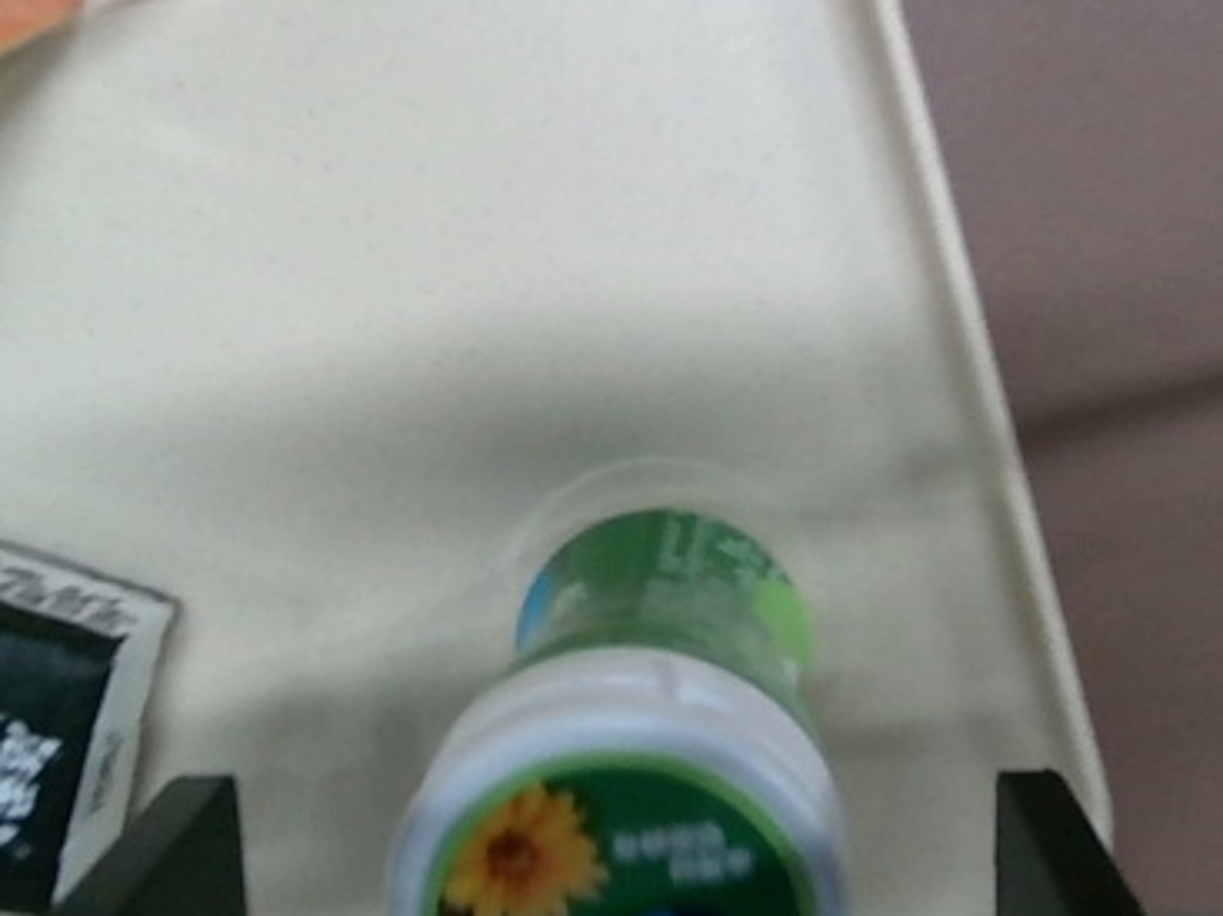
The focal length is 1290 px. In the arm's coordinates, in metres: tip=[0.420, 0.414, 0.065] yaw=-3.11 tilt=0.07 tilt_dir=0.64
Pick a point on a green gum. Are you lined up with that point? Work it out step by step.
Green gum: pixel (621, 874)
Going straight down, the gripper lands at: (630, 786)
Gap right in the image ≈ 0.001 m
Gap up in the image ≈ -0.005 m
Image right, in the arm's axes = (cos(yaw), sin(yaw)) = (cos(-3.11), sin(-3.11)) = (-1.000, -0.032)
Image up, in the arm's axes = (-sin(yaw), cos(yaw)) = (0.032, -1.000)
Move = gap right × image right + gap up × image up = 0.001 × (-1.000, -0.032) + (-0.005) × (0.032, -1.000) = (-0.001, 0.005) m
Goal = tip + move = (0.420, 0.414) + (-0.001, 0.005) = (0.419, 0.419) m
Length of the move = √((-0.001)² + 0.005²) = 0.005 m
Lined up (within 0.02 m)? 0.005 < 0.02, so yes
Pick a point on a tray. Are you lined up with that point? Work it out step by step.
Tray: pixel (568, 181)
Going straight down, the gripper lands at: (630, 786)
Gap right in the image ≈ -0.017 m
Gap up in the image ≈ 0.070 m
Image right, in the arm's axes = (cos(yaw), sin(yaw)) = (cos(-3.11), sin(-3.11)) = (-1.000, -0.032)
Image up, in the arm's axes = (-sin(yaw), cos(yaw)) = (0.032, -1.000)
Move = gap right × image right + gap up × image up = -0.017 × (-1.000, -0.032) + 0.070 × (0.032, -1.000) = (0.019, -0.069) m
Goal = tip + move = (0.420, 0.414) + (0.019, -0.069) = (0.439, 0.345) m
Length of the move = √(0.019² + (-0.069)²) = 0.072 m
Lined up (within 0.02 m)? 0.072 ≥ 0.02, so no
